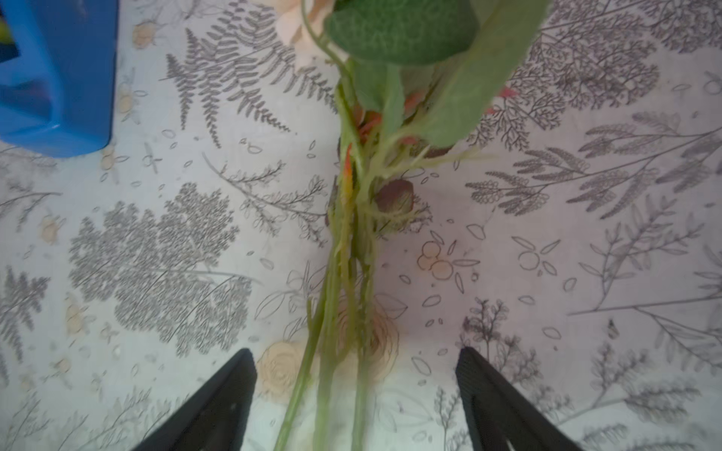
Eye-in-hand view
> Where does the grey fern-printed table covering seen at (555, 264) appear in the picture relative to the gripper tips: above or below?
above
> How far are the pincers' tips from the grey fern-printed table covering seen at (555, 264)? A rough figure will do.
4 inches
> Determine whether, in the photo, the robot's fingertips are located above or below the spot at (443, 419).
above
